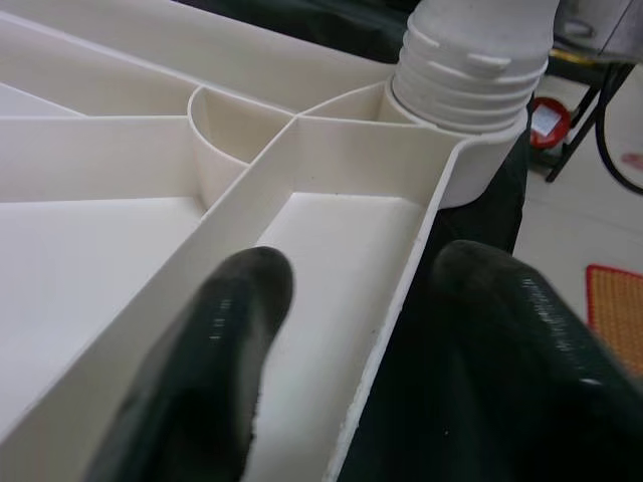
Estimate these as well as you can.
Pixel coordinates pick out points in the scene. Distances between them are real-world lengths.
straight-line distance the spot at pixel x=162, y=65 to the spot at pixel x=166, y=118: 0.060m
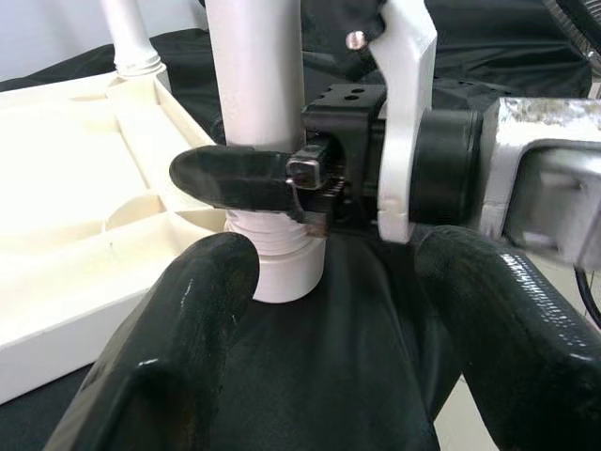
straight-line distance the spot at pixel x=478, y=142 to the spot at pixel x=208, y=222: 0.141m
